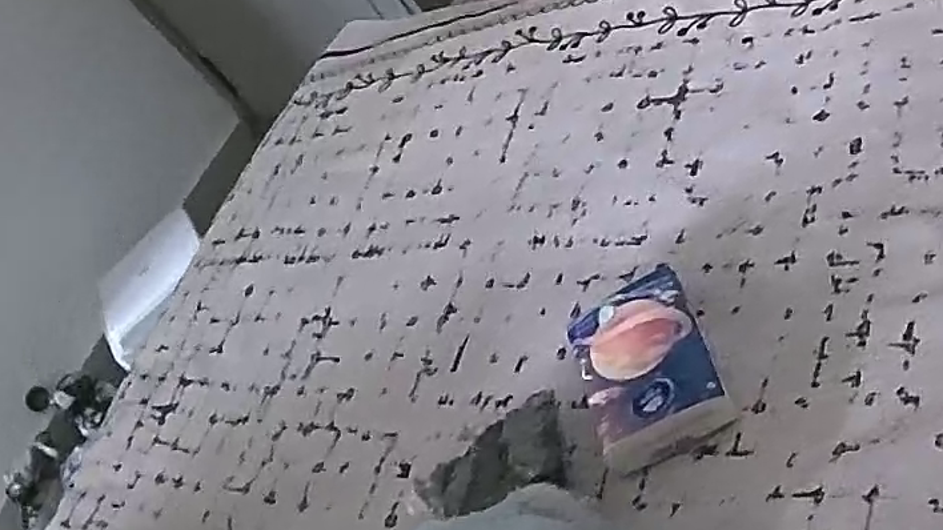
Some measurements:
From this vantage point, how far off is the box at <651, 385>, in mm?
345
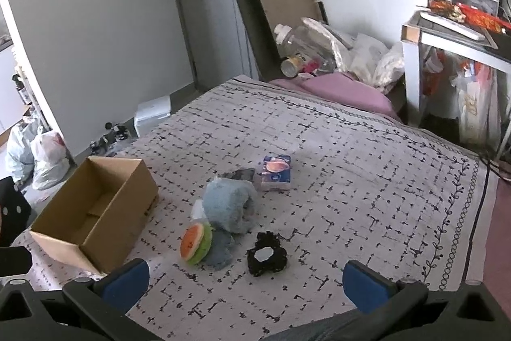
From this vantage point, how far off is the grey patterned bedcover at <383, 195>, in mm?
453
